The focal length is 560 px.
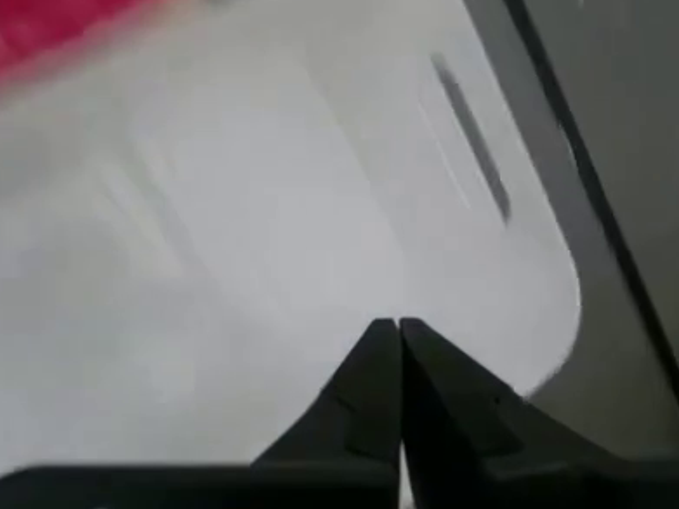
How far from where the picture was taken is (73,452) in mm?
305

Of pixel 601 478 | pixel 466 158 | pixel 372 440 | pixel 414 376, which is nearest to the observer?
pixel 601 478

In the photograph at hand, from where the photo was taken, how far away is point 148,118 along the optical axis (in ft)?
1.007

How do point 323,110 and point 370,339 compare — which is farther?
point 323,110

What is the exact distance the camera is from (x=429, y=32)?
1.188 ft

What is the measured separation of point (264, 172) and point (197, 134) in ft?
0.142

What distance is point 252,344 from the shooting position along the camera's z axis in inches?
12.93

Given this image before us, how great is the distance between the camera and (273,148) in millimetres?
329

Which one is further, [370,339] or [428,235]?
[428,235]

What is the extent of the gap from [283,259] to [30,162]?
0.474 ft

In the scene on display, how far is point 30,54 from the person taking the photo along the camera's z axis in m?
0.290

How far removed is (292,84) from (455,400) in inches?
11.37

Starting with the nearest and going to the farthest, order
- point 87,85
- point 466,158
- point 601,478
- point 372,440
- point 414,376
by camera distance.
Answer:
point 601,478
point 372,440
point 414,376
point 87,85
point 466,158

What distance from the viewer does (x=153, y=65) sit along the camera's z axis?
0.307m

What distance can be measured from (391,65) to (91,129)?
0.593 feet

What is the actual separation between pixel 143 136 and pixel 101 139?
2.2 cm

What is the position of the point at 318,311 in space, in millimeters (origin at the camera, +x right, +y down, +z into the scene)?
(-13, 34, 340)

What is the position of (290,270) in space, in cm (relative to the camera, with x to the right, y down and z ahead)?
(-2.9, 0.9, 33.4)

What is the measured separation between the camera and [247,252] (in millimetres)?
325

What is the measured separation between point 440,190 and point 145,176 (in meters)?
0.182

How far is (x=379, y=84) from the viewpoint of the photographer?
0.350 metres

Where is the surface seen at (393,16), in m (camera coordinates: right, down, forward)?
(0.033, -0.148, 0.352)
